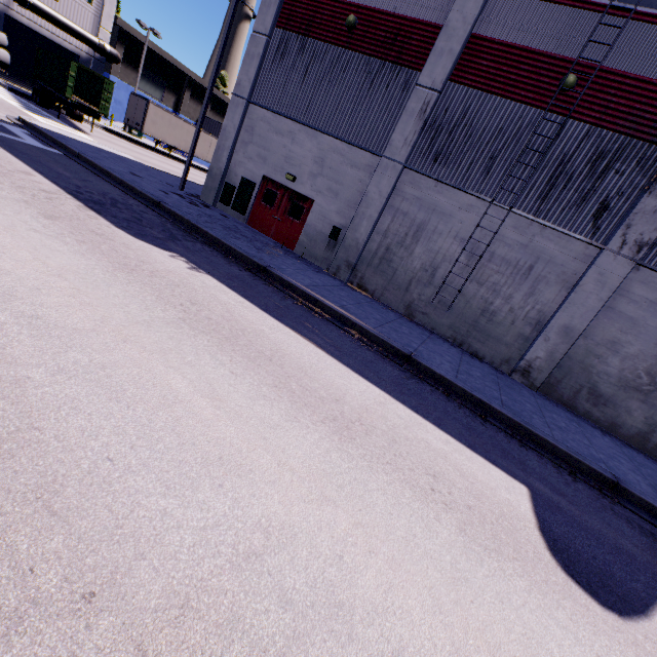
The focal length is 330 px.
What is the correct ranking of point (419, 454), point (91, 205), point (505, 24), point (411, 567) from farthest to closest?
point (505, 24)
point (91, 205)
point (419, 454)
point (411, 567)

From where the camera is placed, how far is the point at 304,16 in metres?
13.3

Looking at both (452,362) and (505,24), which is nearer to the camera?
(452,362)

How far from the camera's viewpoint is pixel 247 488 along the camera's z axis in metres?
3.13

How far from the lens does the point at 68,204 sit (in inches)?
312

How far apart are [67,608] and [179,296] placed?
4996 mm

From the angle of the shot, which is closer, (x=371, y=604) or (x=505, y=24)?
(x=371, y=604)

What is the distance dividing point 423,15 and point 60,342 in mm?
15057

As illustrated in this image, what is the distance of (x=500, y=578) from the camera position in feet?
11.6

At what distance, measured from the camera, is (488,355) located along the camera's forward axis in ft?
39.4

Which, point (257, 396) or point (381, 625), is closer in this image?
point (381, 625)

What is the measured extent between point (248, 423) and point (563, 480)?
21.0 feet

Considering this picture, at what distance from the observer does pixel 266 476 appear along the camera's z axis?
3.35 m

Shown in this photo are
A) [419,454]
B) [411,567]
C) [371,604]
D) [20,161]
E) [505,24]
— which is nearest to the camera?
[371,604]

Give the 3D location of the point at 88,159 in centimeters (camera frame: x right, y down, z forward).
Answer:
(-935, -659, 1281)

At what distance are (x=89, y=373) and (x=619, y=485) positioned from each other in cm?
980

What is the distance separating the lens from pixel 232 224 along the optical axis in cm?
1411

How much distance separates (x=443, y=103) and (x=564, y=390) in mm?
10819

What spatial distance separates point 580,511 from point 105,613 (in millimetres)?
6928

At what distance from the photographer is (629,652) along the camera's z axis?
342 cm

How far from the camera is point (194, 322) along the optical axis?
552cm

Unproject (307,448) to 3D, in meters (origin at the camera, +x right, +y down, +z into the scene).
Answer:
(-0.26, 1.46, 4.00)

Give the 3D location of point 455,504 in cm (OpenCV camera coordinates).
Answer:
(166, 231, 430)
